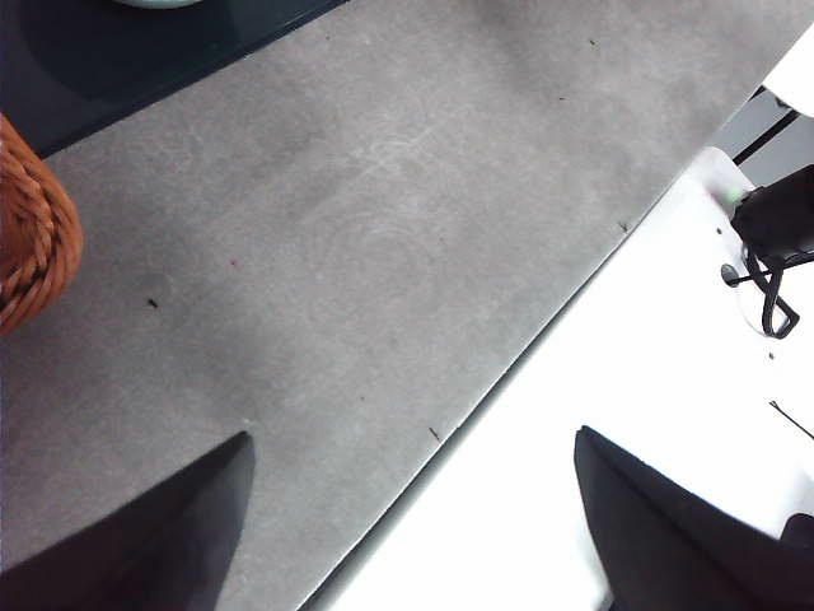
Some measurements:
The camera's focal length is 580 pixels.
Question: is the wicker basket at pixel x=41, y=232 on the gripper's right side
Answer: No.

Question: With 6.5 cm more along my pointing direction, would I still be short of the wicker basket?
Answer: Yes.

